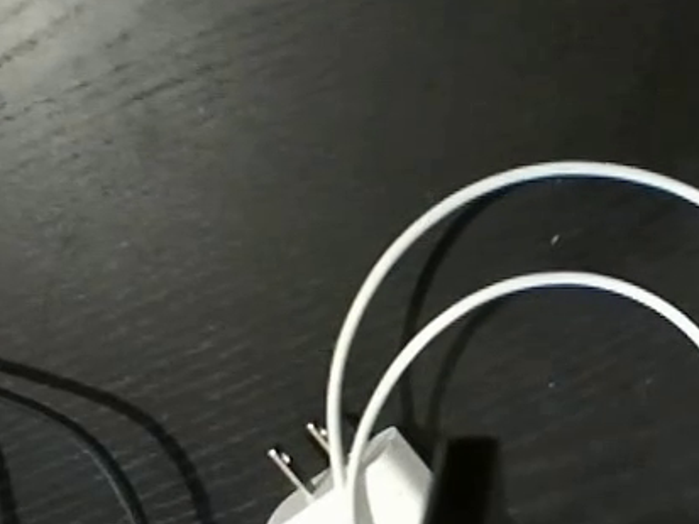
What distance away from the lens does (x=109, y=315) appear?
0.355 m

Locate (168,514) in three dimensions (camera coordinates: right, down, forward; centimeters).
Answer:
(-5.0, 7.2, 36.4)

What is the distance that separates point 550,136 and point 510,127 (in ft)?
0.035

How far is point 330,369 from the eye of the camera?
0.348 metres

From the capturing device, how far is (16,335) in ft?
1.183

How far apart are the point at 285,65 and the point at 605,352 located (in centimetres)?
11.3

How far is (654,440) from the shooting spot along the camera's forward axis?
1.106ft

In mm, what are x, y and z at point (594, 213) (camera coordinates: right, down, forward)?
(65, -13, 327)

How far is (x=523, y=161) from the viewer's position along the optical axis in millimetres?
328

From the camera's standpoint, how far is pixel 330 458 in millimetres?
352

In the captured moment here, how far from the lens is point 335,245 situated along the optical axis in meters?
0.340

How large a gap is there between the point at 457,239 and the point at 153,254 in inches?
3.18

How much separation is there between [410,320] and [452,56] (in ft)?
0.233

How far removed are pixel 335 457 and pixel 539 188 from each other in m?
0.090

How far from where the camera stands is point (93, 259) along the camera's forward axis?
1.156 feet

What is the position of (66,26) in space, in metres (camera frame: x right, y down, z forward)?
(-0.069, -0.059, 0.342)

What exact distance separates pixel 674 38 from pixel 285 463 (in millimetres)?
157

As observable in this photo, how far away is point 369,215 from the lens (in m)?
0.338
